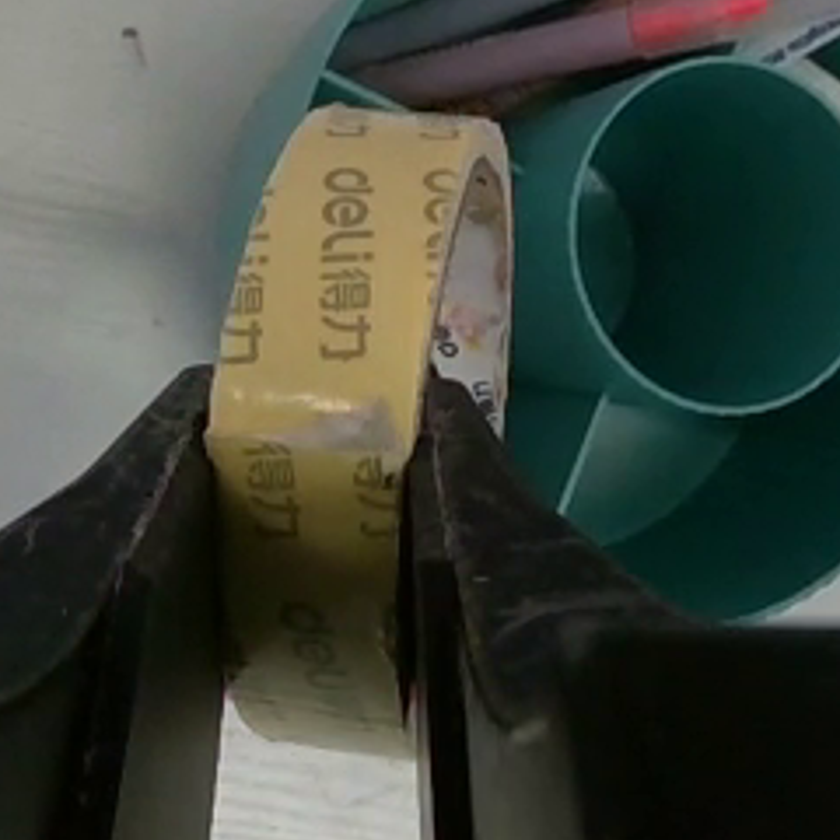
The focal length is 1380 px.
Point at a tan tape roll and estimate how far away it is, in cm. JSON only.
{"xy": [376, 271], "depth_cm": 12.2}
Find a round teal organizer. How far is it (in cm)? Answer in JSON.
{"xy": [733, 516], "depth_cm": 30.5}
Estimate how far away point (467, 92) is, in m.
0.284
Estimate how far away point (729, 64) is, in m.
0.235
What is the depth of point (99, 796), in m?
0.081
